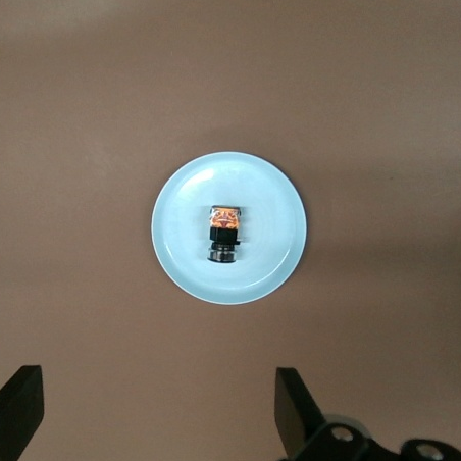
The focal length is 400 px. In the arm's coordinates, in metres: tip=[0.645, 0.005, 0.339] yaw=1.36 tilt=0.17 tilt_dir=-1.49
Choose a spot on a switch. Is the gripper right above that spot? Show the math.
Switch: at (222, 235)
Where the gripper would land: (219, 256)
Offset right in the picture ~ 0.005 m
Offset up in the picture ~ 0.026 m
Picture right, in the arm's axes = (cos(yaw), sin(yaw)) = (cos(1.36), sin(1.36)) = (0.209, 0.978)
Picture up, in the arm's axes = (-sin(yaw), cos(yaw)) = (-0.978, 0.209)
Move = offset right * picture right + offset up * picture up = 0.005 * (0.209, 0.978) + 0.026 * (-0.978, 0.209) = (-0.024, 0.010) m
Target = tip + move = (0.645, 0.005) + (-0.024, 0.010) = (0.621, 0.015) m
Distance to move = sqrt((-0.024)**2 + 0.010**2) = 0.026 m
Lined up (within 0.02 m)? 0.026 >= 0.02, so no
